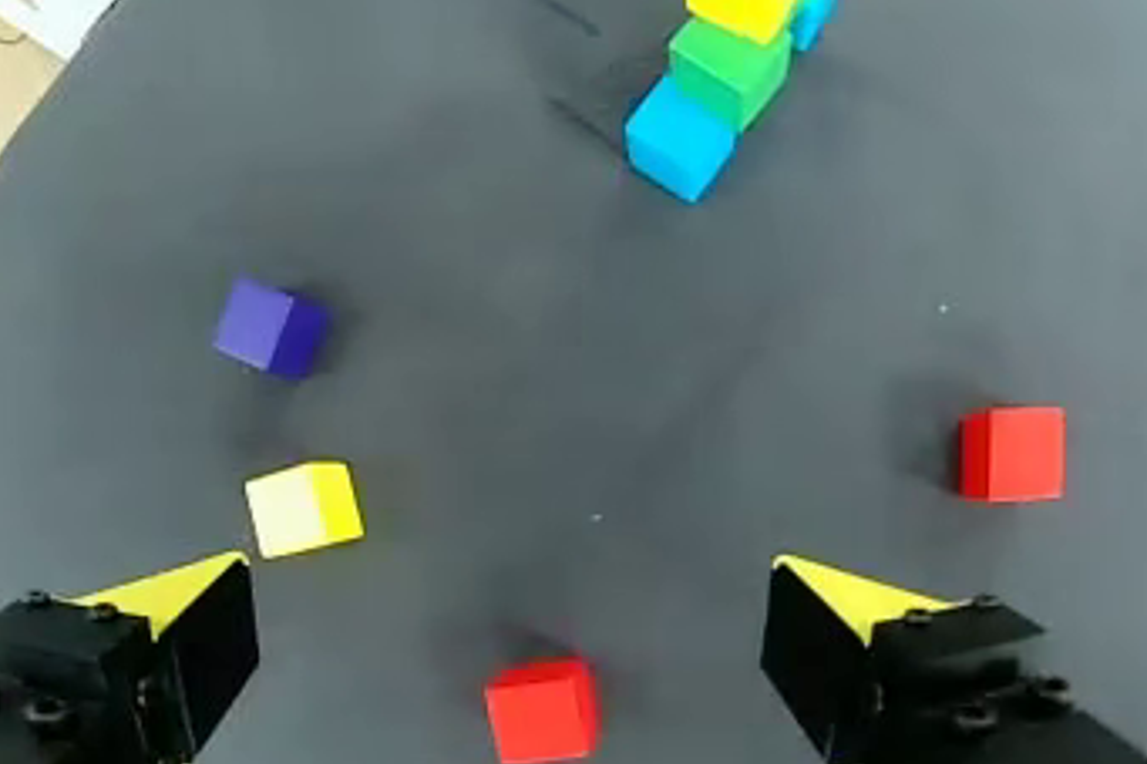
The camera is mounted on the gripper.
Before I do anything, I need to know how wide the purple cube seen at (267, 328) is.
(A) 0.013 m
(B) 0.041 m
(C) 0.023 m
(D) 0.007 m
(B)
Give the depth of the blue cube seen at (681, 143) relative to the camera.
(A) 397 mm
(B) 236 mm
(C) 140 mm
(B)
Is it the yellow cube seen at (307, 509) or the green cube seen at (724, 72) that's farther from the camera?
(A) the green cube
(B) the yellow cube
(B)
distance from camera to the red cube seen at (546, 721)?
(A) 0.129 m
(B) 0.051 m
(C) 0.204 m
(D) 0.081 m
(C)
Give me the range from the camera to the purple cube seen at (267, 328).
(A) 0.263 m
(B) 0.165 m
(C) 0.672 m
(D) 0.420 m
(A)
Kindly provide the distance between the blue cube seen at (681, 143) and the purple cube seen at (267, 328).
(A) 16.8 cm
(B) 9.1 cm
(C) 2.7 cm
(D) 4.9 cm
(A)
